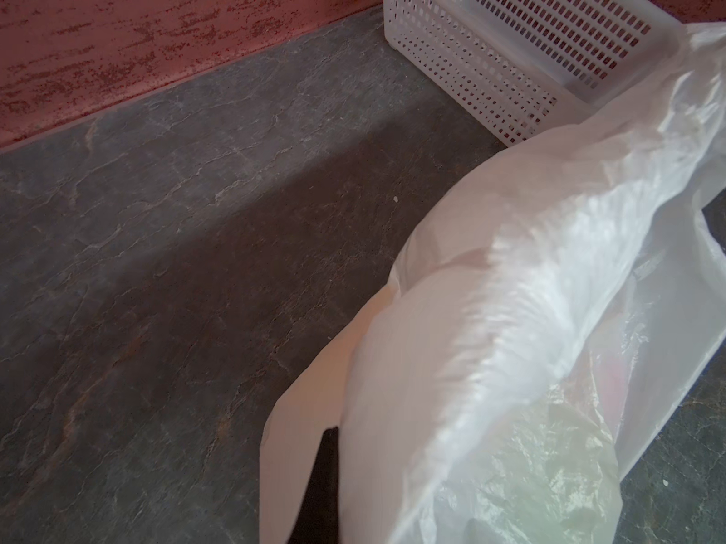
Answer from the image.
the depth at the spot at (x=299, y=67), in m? 0.415
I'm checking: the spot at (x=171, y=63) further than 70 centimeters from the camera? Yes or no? no
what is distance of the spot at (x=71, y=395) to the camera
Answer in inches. 8.8
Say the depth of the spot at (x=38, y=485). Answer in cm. 19.9
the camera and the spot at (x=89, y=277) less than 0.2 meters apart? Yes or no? no
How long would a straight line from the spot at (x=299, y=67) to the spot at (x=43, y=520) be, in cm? 49.7
